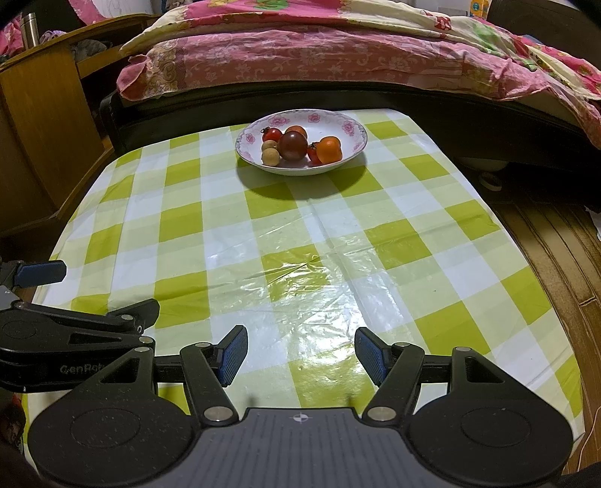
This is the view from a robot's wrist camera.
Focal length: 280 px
Q: Report the point-to-point distance between the plate at pixel 359,130 and the bed at pixel 338,56.
1. 16.8 cm
2. 9.1 cm
A: 1. 16.8 cm
Q: Looking at this photo, what's the depth of the bed at pixel 338,56?
1. 25.1 cm
2. 37.6 cm
3. 16.8 cm
A: 2. 37.6 cm
Q: Compared with the spot at 309,149, is the spot at 494,271 farther from the camera?
1. No
2. Yes
A: 1. No
